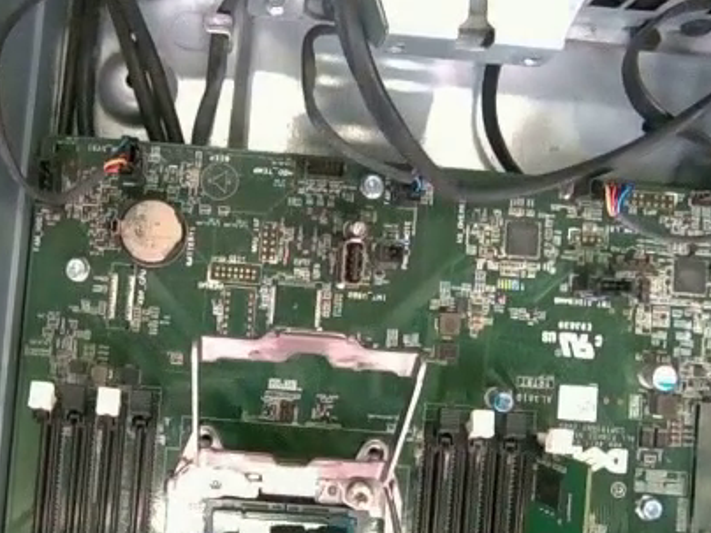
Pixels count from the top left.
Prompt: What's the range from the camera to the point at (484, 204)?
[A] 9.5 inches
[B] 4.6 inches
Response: [A] 9.5 inches

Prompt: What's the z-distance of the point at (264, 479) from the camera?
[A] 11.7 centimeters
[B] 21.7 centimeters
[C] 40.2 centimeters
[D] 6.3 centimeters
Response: [B] 21.7 centimeters

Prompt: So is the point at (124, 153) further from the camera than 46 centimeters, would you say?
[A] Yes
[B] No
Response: [B] No

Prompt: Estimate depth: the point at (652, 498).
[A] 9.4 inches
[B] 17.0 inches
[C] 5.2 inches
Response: [A] 9.4 inches

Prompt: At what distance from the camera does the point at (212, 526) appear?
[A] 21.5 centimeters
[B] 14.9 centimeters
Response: [A] 21.5 centimeters

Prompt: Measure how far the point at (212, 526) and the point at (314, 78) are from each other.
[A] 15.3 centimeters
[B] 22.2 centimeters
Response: [A] 15.3 centimeters

